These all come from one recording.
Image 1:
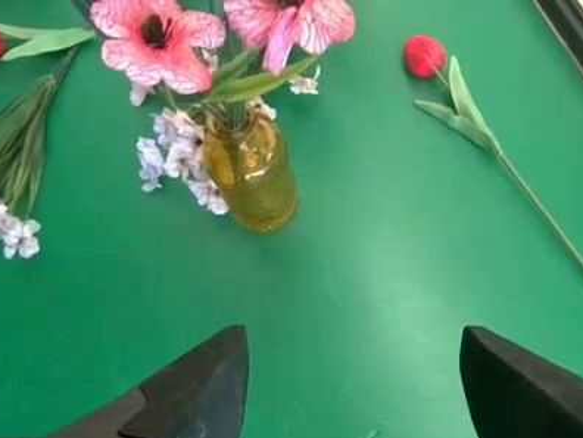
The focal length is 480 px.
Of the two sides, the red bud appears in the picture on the right.
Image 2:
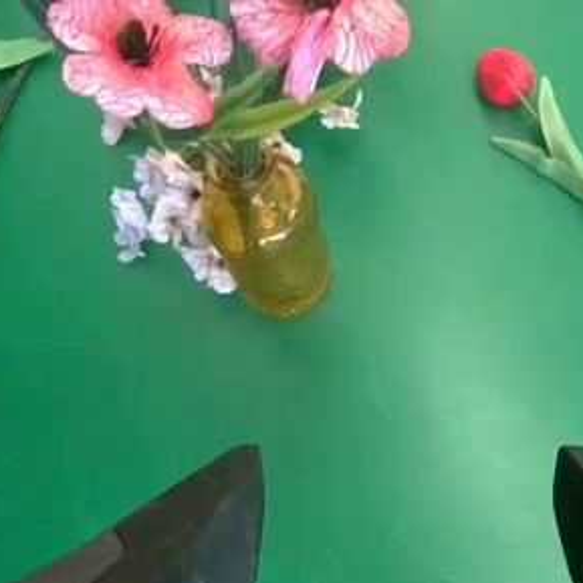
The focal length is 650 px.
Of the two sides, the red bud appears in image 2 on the right.
